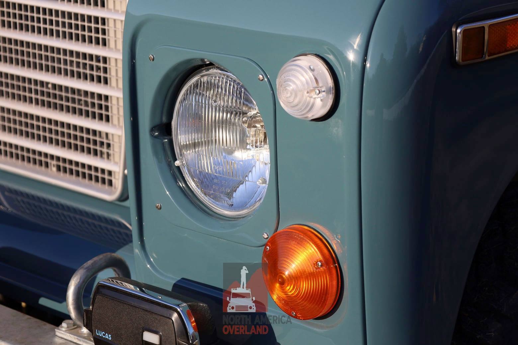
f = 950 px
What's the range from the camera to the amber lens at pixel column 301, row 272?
97.7cm.

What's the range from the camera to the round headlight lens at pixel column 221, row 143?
103.9cm.

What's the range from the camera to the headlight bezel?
108.2cm.

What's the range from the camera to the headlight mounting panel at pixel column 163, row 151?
109.0cm.

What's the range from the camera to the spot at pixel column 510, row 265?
105.6cm.

